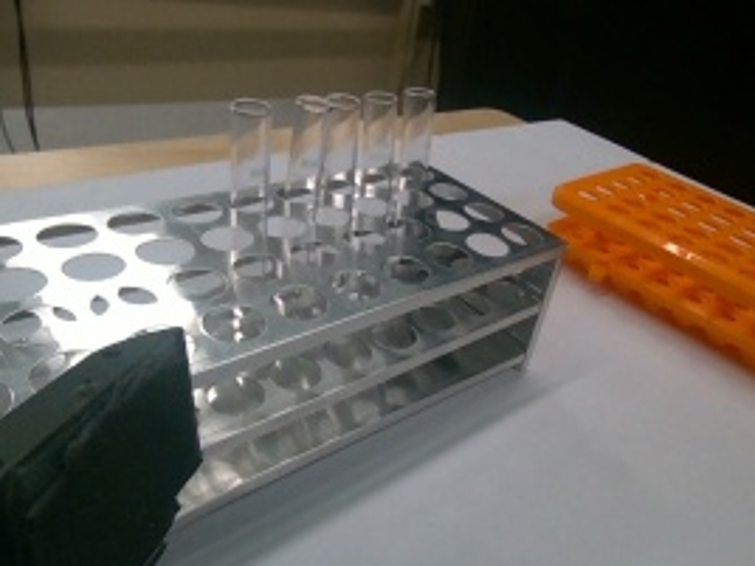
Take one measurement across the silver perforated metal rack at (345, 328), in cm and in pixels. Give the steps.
True size ≈ 11.4 cm
Opposite edges: (185, 200), (228, 495)
Size in the image = √((228 − 185)² + (495 − 200)²) = 298 px
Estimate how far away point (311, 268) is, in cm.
21.9
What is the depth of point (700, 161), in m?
1.223
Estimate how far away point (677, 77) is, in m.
1.217
